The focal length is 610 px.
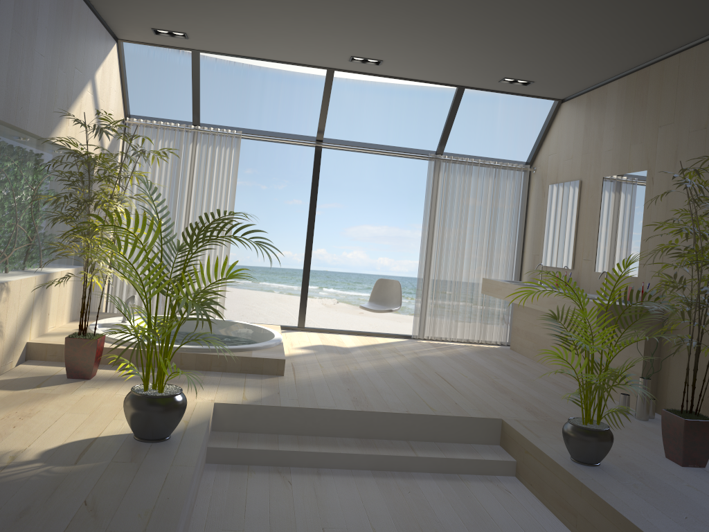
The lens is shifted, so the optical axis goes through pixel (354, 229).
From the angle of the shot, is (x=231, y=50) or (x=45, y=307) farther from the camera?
(x=231, y=50)

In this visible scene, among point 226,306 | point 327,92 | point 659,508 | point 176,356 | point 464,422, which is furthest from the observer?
point 226,306

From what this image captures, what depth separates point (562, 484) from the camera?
3.14 metres

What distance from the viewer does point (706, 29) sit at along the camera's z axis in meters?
4.27

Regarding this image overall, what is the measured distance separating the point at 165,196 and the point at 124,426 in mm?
3676

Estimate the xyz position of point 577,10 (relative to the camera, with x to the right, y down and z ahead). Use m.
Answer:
(1.51, -1.48, 4.15)

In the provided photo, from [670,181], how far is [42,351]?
15.6 feet

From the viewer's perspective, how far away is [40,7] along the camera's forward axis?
3.97 meters

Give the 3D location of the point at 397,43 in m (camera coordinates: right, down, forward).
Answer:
(0.37, -1.58, 5.22)

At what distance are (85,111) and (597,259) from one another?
4.64m

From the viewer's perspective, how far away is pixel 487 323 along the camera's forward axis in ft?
23.0

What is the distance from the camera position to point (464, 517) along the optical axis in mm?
3068

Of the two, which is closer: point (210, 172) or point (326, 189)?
point (210, 172)

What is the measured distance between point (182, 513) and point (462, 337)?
16.3 feet

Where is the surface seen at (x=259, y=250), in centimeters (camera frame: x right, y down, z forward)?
(-261, 58, 1682)

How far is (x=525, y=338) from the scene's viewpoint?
6.54m

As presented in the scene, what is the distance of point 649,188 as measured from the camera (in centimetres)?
488

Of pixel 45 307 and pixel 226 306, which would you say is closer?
pixel 45 307

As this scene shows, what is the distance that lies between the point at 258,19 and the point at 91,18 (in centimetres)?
139

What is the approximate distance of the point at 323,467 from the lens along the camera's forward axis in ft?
11.6

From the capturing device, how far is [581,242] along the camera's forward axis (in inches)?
231

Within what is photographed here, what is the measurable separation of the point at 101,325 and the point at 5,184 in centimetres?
172

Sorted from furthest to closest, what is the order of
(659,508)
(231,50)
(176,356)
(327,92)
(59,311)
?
(327,92) → (231,50) → (59,311) → (176,356) → (659,508)
